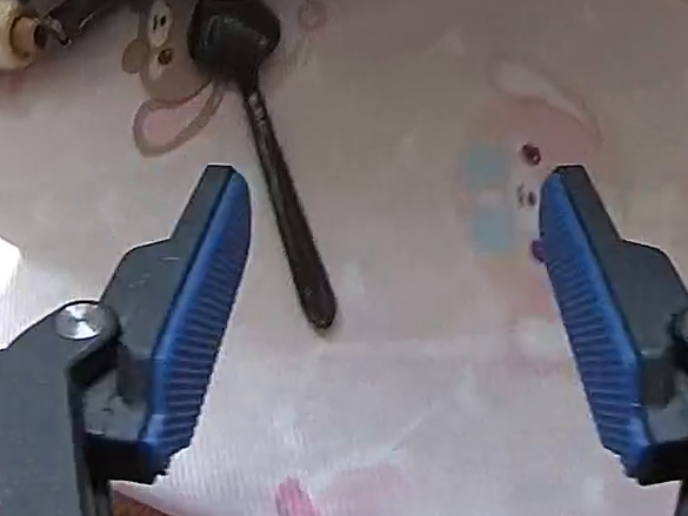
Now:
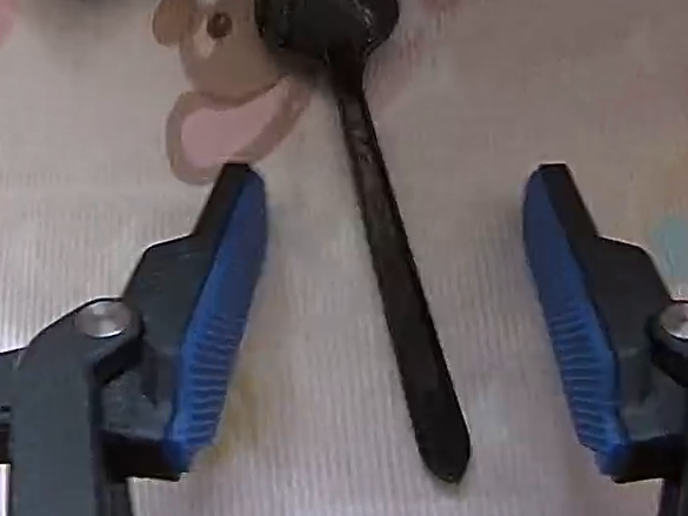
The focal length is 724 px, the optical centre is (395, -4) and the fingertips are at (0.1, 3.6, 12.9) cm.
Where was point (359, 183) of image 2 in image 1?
[259, 146]
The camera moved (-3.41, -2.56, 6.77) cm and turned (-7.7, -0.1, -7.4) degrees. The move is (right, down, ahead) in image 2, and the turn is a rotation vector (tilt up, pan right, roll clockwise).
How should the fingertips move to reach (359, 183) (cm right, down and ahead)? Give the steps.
In image 1: (259, 146)
Lens distortion: small
With the camera's turn undone = (259, 146) rotated by (7.7, 0.1, 7.4) degrees = (251, 29)
Shift in y = 29 - 183 = -154 px
Pixels from centre = 29 - (-4) = 33 px
Depth = (focal length × move down - pixels from centre × move ahead) / shift = (724 × (-2.56) - 33 × 6.77) / (-154) = (-1853.44 - 223.41) / (-154) = -2076.85 / (-154) = 13.5 cm
Right of the camera = (x - centre x) × depth / focal length = (359 - 395) × 13.5 / 724 = -0.7 cm
Down from the camera = (y - centre y) × depth / focal length = (183 - (-4)) × 13.5 / 724 = 3.5 cm
Offset = (right, down, depth) - fingertips = (-0.7, 3.5, 13.5) - (0.1, 3.6, 12.9) = (-0.8, -0.1, 0.6) cm
Between the fingers? yes
